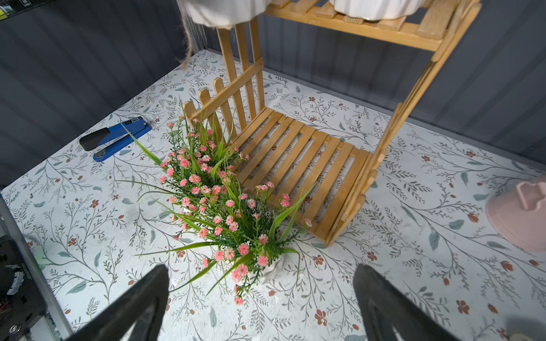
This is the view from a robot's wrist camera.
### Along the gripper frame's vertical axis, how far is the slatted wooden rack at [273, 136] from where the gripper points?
down: 0.055 meters

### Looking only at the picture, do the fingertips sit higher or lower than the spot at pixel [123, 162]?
lower

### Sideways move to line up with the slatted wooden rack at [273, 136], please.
right: 0.015 meters

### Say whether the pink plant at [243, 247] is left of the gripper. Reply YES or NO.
YES

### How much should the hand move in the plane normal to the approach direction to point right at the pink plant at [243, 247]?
left: 0.025 meters, down: 0.074 meters

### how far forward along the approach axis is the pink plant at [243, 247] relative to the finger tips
0.085 meters

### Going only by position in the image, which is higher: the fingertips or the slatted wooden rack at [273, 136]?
the slatted wooden rack at [273, 136]

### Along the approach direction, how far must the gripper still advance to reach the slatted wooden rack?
0.386 meters

